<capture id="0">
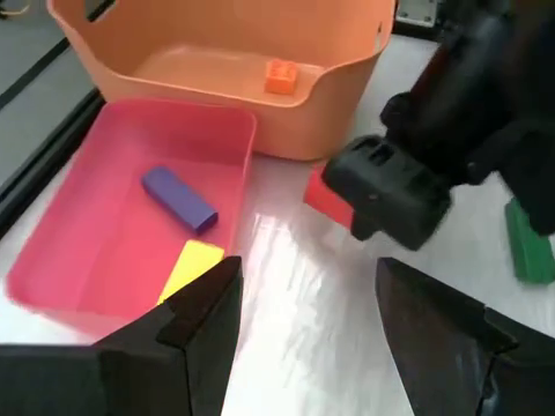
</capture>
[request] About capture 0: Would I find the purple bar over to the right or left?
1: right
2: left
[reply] 2
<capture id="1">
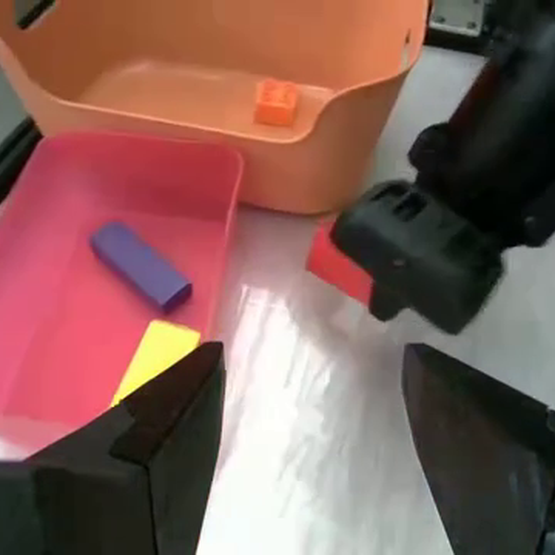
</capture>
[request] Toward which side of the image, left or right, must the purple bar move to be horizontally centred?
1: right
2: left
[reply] 1
